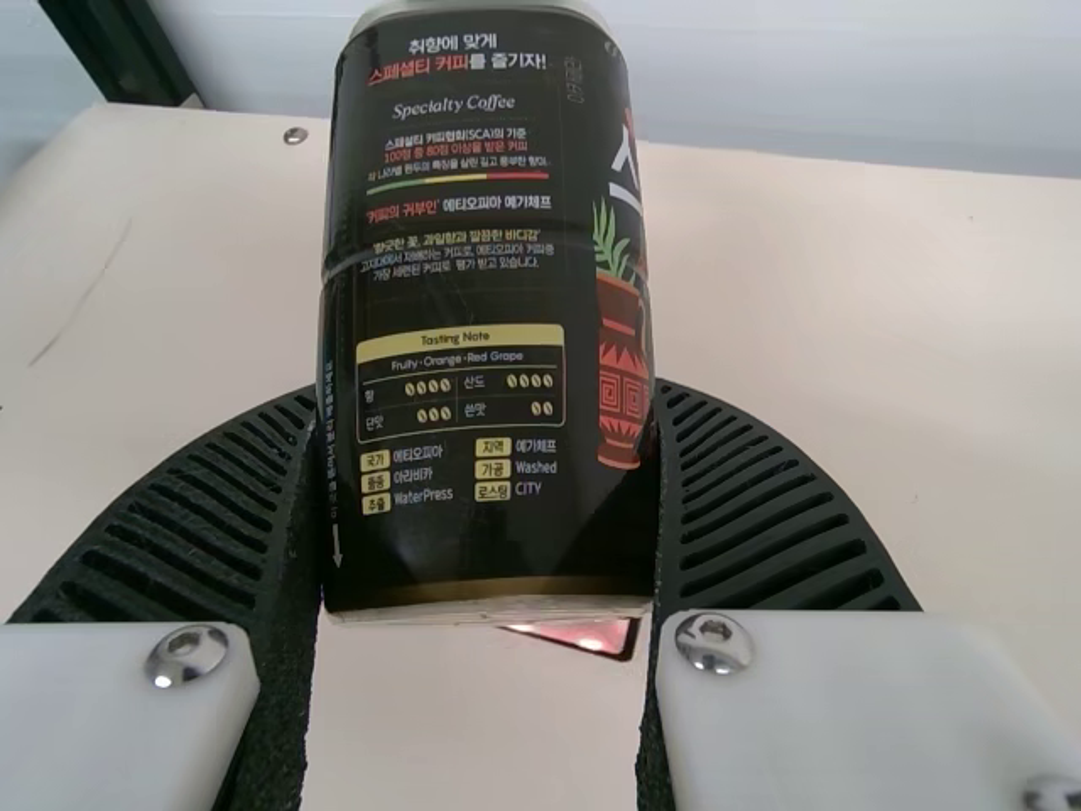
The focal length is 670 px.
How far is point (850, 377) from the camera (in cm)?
24.4
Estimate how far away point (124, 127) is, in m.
0.41
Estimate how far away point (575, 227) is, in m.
0.10
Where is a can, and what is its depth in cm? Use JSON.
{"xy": [485, 350], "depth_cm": 9.8}
